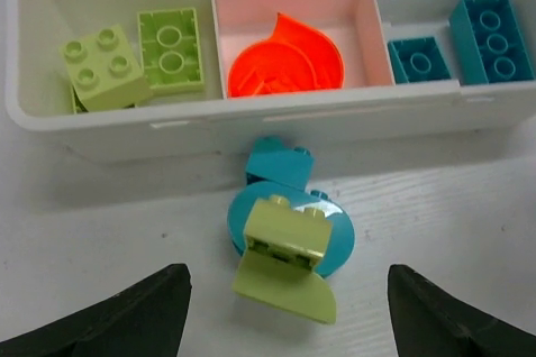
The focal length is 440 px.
### Assuming the camera doesn't move, which way should the cyan-blue lego located at x=487, y=35 be pushed sideways so it sits in the horizontal centre of the image?
left

### Please say whether the yellow-green lego located at x=108, y=79 appears left or right of the cyan-blue lego located at x=487, y=35 in the photo.
left

